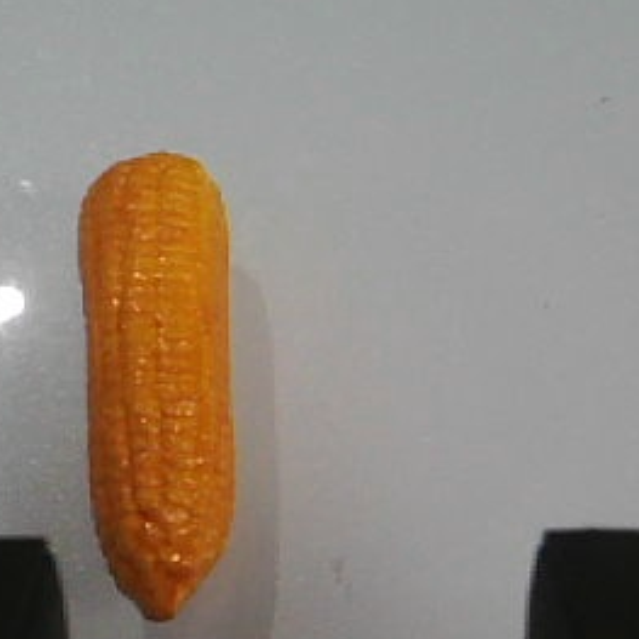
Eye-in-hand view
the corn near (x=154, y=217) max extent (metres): 0.13
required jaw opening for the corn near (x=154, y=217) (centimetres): 4
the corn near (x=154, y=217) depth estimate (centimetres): 34
